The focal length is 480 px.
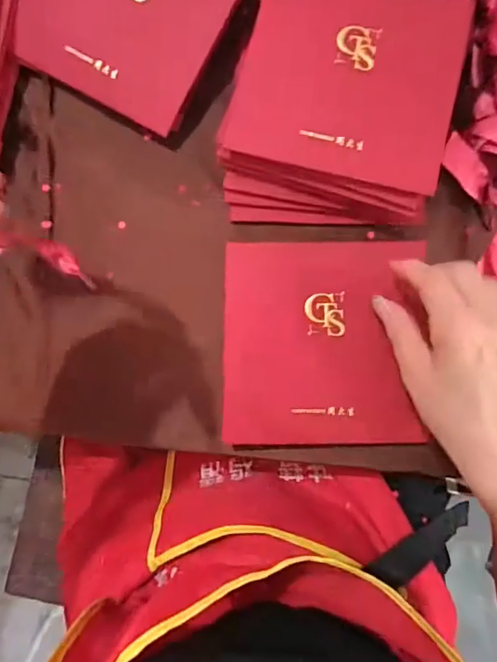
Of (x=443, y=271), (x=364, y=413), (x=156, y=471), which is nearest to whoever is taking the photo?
(x=443, y=271)

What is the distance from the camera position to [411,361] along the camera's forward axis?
0.277 meters

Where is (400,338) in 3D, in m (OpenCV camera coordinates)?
(0.091, 0.004, 0.285)

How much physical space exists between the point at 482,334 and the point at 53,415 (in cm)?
28.8

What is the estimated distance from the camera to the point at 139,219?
34.8 centimetres

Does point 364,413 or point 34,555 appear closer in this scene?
point 364,413

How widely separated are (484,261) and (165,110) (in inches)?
9.82

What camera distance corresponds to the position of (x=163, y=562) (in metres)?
0.355

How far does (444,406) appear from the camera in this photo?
26.4 cm

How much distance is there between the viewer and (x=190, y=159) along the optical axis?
348mm

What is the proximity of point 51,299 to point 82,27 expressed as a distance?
0.194 meters

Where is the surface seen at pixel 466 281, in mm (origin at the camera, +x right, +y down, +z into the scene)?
(126, -28, 270)

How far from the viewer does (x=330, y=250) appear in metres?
0.331

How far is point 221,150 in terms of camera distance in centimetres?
31.7

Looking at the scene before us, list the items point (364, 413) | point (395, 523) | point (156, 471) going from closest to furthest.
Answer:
1. point (364, 413)
2. point (395, 523)
3. point (156, 471)

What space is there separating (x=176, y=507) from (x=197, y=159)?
280 millimetres

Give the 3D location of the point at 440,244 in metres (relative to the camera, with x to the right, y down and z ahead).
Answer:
(0.144, -0.065, 0.350)

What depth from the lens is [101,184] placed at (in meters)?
0.350

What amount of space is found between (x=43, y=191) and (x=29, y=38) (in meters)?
0.107

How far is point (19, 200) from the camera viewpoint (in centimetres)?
34.4

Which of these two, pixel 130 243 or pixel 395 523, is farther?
pixel 395 523

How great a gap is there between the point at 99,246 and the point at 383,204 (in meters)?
0.202

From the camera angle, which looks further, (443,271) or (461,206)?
(461,206)
